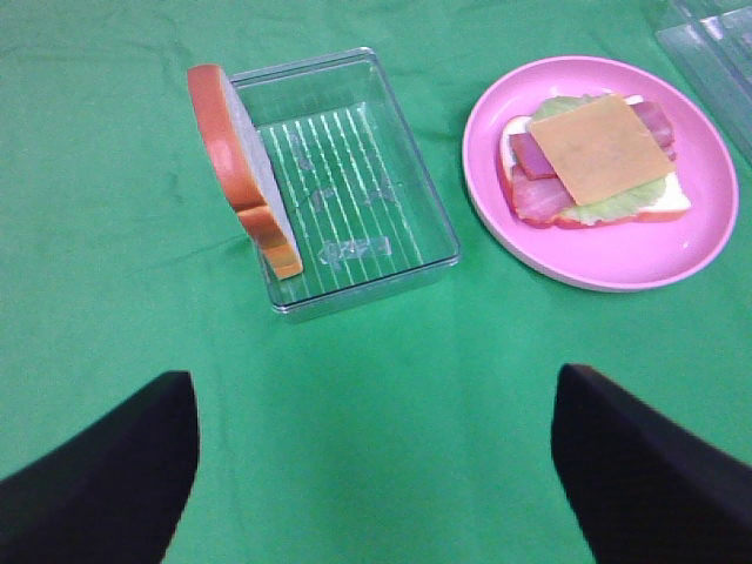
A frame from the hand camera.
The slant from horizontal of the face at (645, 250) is 10 degrees.
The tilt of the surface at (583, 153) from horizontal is 2 degrees.
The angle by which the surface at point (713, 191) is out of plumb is 38 degrees.
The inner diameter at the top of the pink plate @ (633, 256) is 20.0 centimetres.
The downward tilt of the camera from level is 68 degrees.
